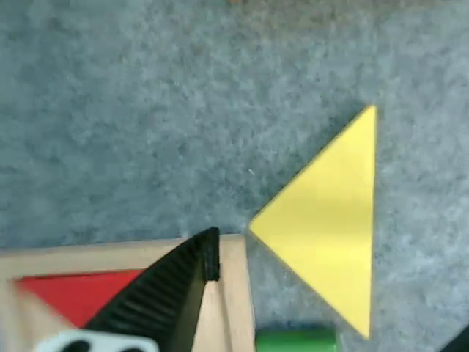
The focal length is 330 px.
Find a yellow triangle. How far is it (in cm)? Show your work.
Pixel: (330, 213)
Endpoints: (253, 219), (373, 222)
Size in the image = √((373 − 253)² + (222 − 219)²) = 120 px
Real size ≈ 5.1 cm
Distance from the camera = focal length × real size / size in the image = 330 × 5.1 / 120 = 14.0 cm
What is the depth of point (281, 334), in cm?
15.3
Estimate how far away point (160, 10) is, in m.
0.140
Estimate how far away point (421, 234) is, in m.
0.142
